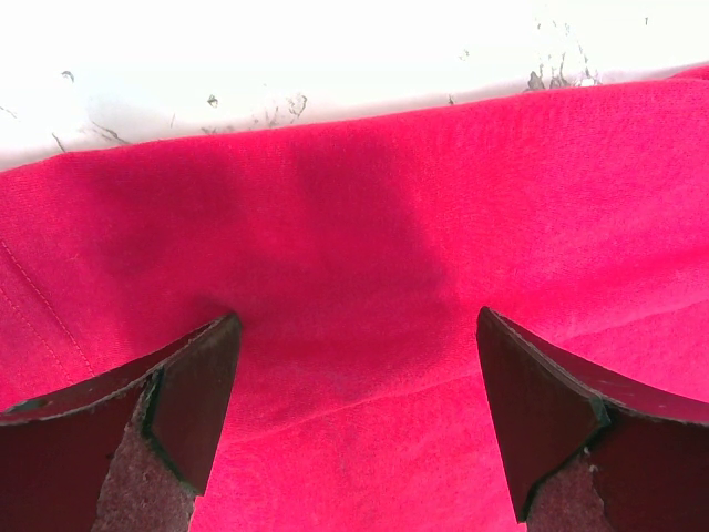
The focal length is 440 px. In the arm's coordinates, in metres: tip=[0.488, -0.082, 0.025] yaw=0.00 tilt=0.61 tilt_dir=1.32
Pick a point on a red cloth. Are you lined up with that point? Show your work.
Red cloth: at (358, 241)
Spot straight below the gripper: (354, 318)
Gap right in the picture ≈ 0.001 m
Gap up in the picture ≈ 0.028 m
Picture right, in the arm's axes = (cos(yaw), sin(yaw)) = (cos(0.00), sin(0.00)) = (1.000, 0.000)
Picture up, in the arm's axes = (-sin(yaw), cos(yaw)) = (0.000, 1.000)
Move = gap right × picture right + gap up × picture up = 0.001 × (1.000, 0.000) + 0.028 × (0.000, 1.000) = (0.001, 0.028) m
New position = tip + move = (0.488, -0.082) + (0.001, 0.028) = (0.489, -0.054) m
Distance to move = √(0.001² + 0.028²) = 0.028 m
Lined up (within 0.02 m)? 0.028 ≥ 0.02, so no
